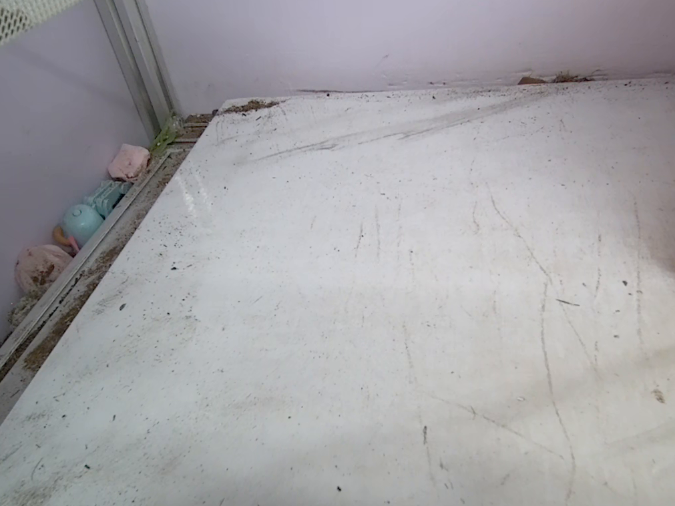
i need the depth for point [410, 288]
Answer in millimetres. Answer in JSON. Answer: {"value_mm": 244}
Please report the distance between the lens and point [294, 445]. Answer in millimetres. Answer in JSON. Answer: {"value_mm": 186}
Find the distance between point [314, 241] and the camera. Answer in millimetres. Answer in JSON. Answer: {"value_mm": 283}
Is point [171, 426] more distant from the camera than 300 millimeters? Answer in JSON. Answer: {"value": false}
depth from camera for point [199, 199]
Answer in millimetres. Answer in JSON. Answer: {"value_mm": 335}
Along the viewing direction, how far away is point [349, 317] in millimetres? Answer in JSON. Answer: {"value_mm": 234}
